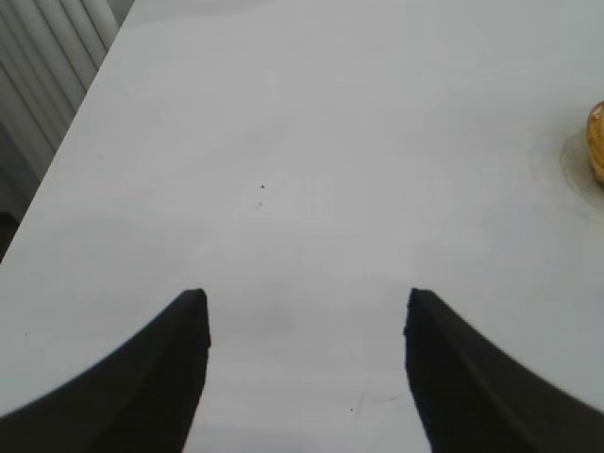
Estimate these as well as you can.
The surface at (8, 332): less than 500 mm from camera? True or false? Answer: true
Estimate depth: the surface at (496, 302). Give it in millimetres. Answer: about 383 mm
distance the surface at (406, 302) and the surface at (496, 302)
Give it in millimetres. Answer: about 70 mm
What's the depth of the surface at (290, 175) in this frame? Give it in millimetres. Answer: about 467 mm
is the surface at (490, 265) closer than 200 mm to the camera
True or false? Answer: false
What's the range from the camera to the surface at (487, 326)? Give it in millimetres. Answer: about 373 mm
the camera and the surface at (406, 302) less than 160 mm apart? True or false? Answer: false
Let me know the depth of the surface at (276, 350). Give it in millimetres. Answer: about 368 mm
